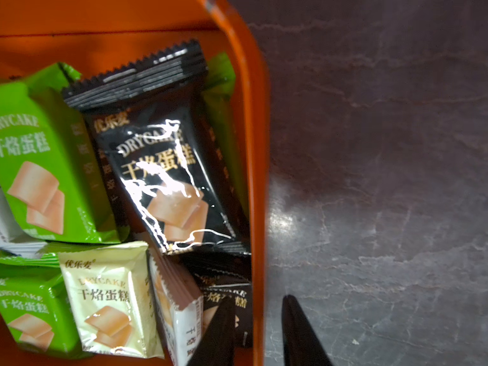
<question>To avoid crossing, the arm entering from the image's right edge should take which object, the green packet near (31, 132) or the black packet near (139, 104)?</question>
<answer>The black packet.</answer>
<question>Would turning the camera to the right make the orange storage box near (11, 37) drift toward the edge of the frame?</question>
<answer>Yes.</answer>
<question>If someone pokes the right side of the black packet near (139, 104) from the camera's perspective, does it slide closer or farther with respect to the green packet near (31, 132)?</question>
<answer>Closer.</answer>
